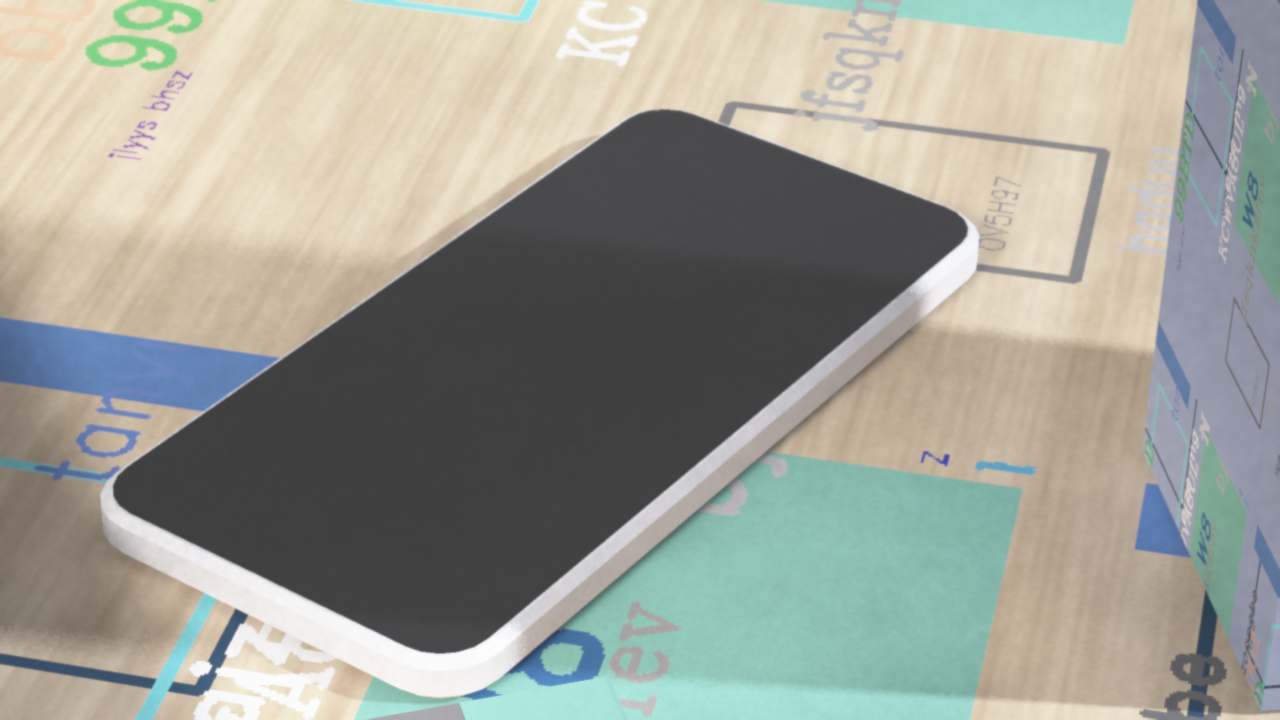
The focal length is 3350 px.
### what is distance of the spot at (143, 244) to the camera
Use cm. Number only.
59.7

### depth from camera for the phone located at (538, 399)
Use cm. Number only.
54.5

### How far is the spot at (192, 666) from where the picture was taken (cm)? Number only.
50.1

